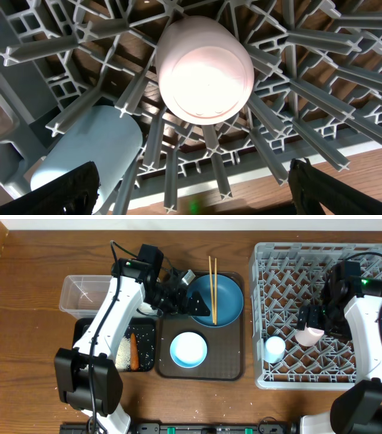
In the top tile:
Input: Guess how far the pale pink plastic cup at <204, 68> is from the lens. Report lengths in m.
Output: 0.107 m
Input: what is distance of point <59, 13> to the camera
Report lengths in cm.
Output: 17.5 cm
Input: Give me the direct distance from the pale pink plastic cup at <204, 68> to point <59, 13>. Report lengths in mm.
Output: 157 mm
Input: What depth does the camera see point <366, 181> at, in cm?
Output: 31.0 cm
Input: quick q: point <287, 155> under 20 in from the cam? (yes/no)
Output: yes
